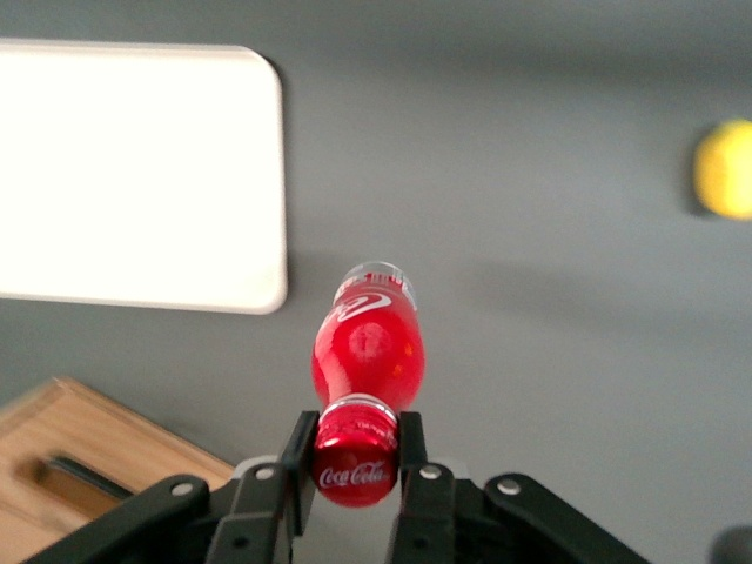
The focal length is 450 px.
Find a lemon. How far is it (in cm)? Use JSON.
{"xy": [725, 168], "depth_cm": 40.3}
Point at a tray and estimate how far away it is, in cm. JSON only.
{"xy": [135, 176], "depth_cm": 47.2}
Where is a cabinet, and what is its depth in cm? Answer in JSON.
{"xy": [85, 461], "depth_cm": 48.8}
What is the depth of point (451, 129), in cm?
44.1
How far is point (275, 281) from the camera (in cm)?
49.7
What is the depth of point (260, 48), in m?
0.43
